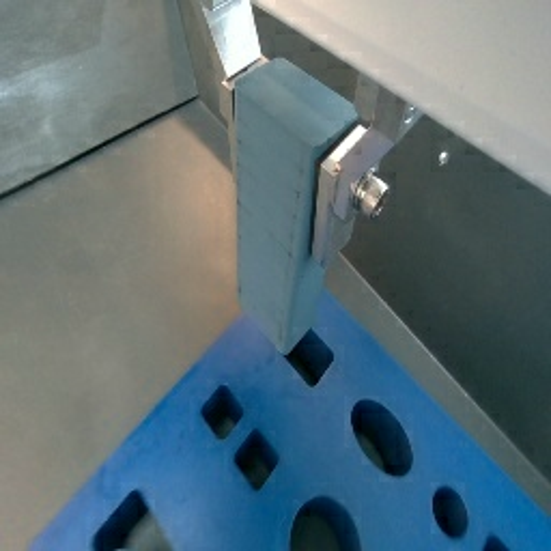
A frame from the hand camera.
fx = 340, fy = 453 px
A string stretched from the surface at column 57, row 41 to the surface at column 41, row 138 would measure 8.5 cm.
The camera is separated from the surface at column 446, row 356 by 30.1 cm.
distance from the surface at column 446, row 356 to the surface at column 276, row 235 is roughly 23.9 cm
In the comparison between the surface at column 276, row 235 and the surface at column 483, row 76, the closer to the camera is the surface at column 483, row 76.
From where the picture was taken, the surface at column 41, row 138 is about 37.2 cm away.
The surface at column 57, row 41 is at a depth of 37.7 cm.
Out of the surface at column 377, row 369 and the surface at column 72, row 291, the one further from the camera is the surface at column 72, row 291.
Measured point to point, the surface at column 377, row 369 and the surface at column 72, row 291 are 27.6 cm apart.
